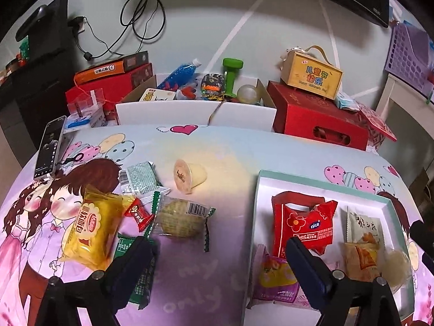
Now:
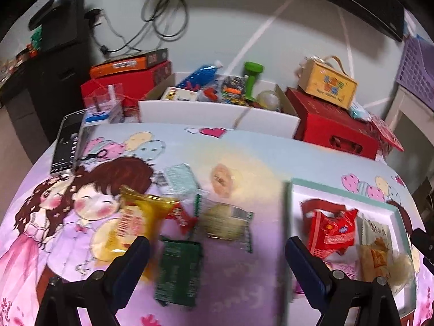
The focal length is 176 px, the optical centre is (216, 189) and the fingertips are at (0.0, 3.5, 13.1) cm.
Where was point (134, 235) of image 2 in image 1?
[90, 231]
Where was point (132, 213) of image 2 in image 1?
[88, 211]
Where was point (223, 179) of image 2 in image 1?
[182, 174]
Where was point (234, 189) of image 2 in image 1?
[197, 185]
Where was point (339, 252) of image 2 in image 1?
[316, 251]
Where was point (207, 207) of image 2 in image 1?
[164, 204]
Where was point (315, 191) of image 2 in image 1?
[289, 184]
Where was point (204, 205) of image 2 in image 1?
[163, 202]
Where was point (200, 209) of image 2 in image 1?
[158, 207]
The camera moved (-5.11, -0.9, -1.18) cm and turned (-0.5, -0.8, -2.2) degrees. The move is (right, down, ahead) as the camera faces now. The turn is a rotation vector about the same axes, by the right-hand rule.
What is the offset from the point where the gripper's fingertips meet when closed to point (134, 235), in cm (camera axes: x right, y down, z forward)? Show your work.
In image 1: (90, 231)
Lens distortion: too large to triangulate
Depth ≈ 16.3 cm
Right of the camera ≈ -8.4 cm
Down from the camera ≈ 4.7 cm
From the fingertips = (right, down, depth) - fingertips = (-8.4, 4.7, 16.3) - (0.0, 3.5, 13.1) = (-8.4, 1.2, 3.2) cm
Between the fingers? no
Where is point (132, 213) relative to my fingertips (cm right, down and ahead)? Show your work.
In image 1: (88, 211)
Lens distortion: too large to triangulate
Depth ≈ 16.9 cm
Right of the camera ≈ -8.9 cm
Down from the camera ≈ 2.6 cm
From the fingertips = (right, down, depth) - fingertips = (-8.9, 2.6, 16.9) - (0.0, 3.5, 13.1) = (-8.9, -0.9, 3.8) cm
Between the fingers? no
